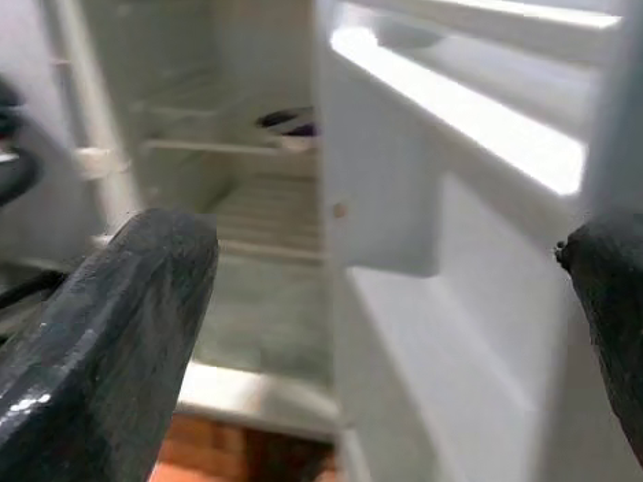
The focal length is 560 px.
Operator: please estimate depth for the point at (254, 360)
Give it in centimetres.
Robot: The point at (254, 360) sits about 92.5 cm away.
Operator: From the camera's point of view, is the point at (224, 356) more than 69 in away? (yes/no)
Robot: no
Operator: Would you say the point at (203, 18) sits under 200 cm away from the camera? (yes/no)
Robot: yes
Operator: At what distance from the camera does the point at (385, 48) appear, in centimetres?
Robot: The point at (385, 48) sits about 36.5 cm away.
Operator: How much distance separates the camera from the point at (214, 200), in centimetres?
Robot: The depth is 95.0 cm.
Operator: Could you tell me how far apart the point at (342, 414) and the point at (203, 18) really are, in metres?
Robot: Best guess: 0.632 m.
